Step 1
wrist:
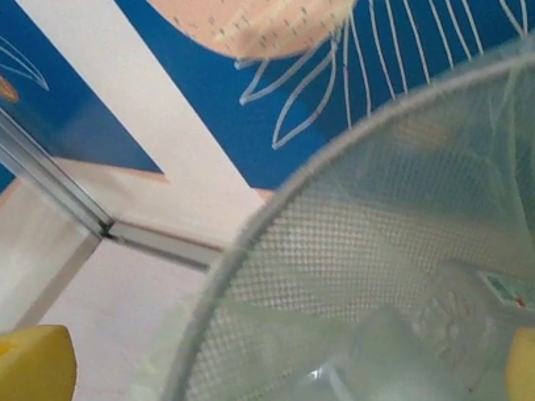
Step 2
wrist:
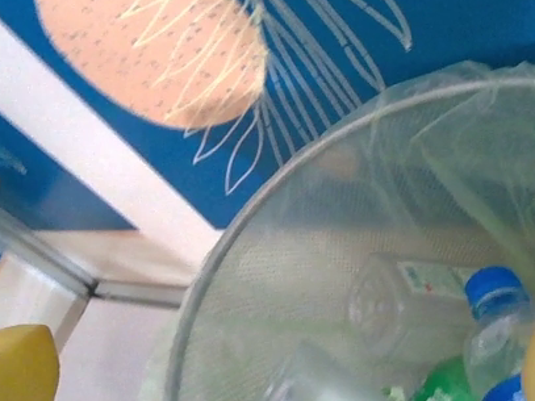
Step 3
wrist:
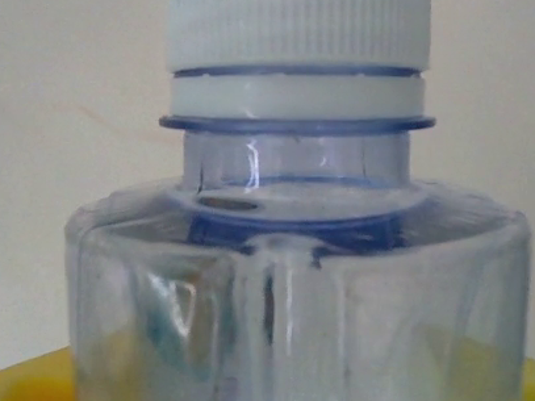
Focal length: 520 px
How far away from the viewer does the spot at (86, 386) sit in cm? 7.3 cm
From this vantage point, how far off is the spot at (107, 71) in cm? 22.5 cm
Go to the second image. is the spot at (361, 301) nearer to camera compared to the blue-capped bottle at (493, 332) no
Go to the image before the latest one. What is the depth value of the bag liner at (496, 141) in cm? 27.1 cm
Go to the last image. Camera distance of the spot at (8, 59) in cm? 22.7 cm
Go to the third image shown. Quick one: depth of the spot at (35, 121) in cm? 22.5 cm
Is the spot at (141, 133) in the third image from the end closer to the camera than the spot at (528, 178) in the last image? no
